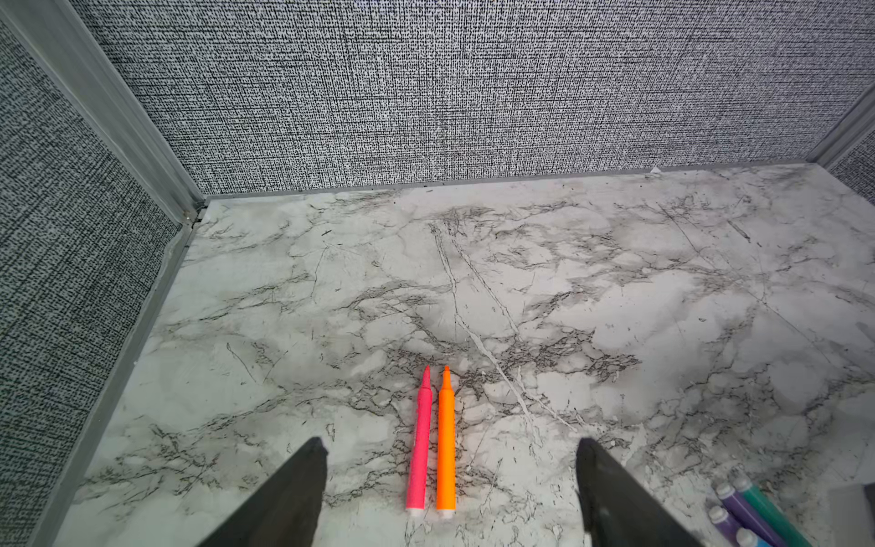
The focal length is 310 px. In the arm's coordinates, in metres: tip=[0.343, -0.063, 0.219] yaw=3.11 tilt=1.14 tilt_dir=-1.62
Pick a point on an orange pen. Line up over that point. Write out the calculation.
Orange pen: at (445, 395)
Going straight down, the gripper lands at: (437, 505)
Offset right in the picture ~ 0.006 m
Offset up in the picture ~ 0.084 m
Picture right, in the arm's axes = (cos(yaw), sin(yaw)) = (cos(3.11), sin(3.11)) = (-1.000, 0.032)
Picture up, in the arm's axes = (-sin(yaw), cos(yaw)) = (-0.032, -1.000)
Move = offset right * picture right + offset up * picture up = 0.006 * (-1.000, 0.032) + 0.084 * (-0.032, -1.000) = (-0.009, -0.084) m
New position = tip + move = (0.343, -0.063) + (-0.009, -0.084) = (0.334, -0.147) m
Distance to move = sqrt((-0.009)**2 + (-0.084)**2) = 0.084 m
Lined up before moving (within 0.02 m)? 0.084 >= 0.02, so no
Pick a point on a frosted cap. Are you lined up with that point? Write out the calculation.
Frosted cap: at (724, 488)
Going straight down, the gripper lands at: (437, 505)
Offset right in the picture ~ 0.261 m
Offset up in the picture ~ 0.012 m
Picture right, in the arm's axes = (cos(yaw), sin(yaw)) = (cos(3.11), sin(3.11)) = (-1.000, 0.032)
Picture up, in the arm's axes = (-sin(yaw), cos(yaw)) = (-0.032, -1.000)
Move = offset right * picture right + offset up * picture up = 0.261 * (-1.000, 0.032) + 0.012 * (-0.032, -1.000) = (-0.261, -0.004) m
New position = tip + move = (0.343, -0.063) + (-0.261, -0.004) = (0.082, -0.067) m
Distance to move = sqrt((-0.261)**2 + (-0.004)**2) = 0.261 m
Lined up (within 0.02 m)? 0.261 >= 0.02, so no
